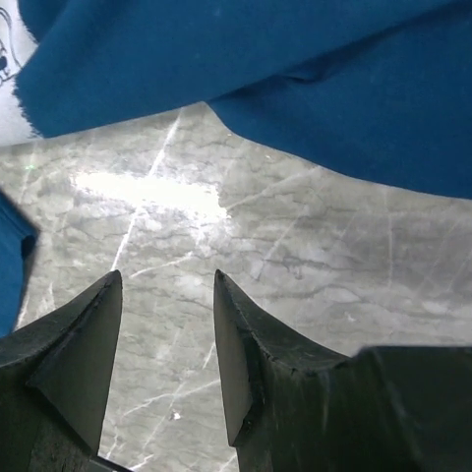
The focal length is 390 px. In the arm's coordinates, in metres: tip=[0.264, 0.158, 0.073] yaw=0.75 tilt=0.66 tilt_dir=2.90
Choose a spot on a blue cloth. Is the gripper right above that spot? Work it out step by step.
Blue cloth: pixel (367, 88)
Going straight down, the gripper lands at: (218, 233)
Error right in the picture ≈ 0.061 m
Error up in the picture ≈ 0.070 m
Picture right, in the arm's axes = (cos(yaw), sin(yaw)) = (cos(0.75), sin(0.75)) = (0.732, 0.682)
Picture up, in the arm's axes = (-sin(yaw), cos(yaw)) = (-0.682, 0.732)
Move = error right · picture right + error up · picture up = 0.061 · (0.732, 0.682) + 0.070 · (-0.682, 0.732) = (-0.003, 0.093) m
Goal = tip + move = (0.264, 0.158) + (-0.003, 0.093) = (0.261, 0.251) m
Length of the move = √((-0.003)² + 0.093²) = 0.093 m
Lined up (within 0.02 m)? 0.093 ≥ 0.02, so no
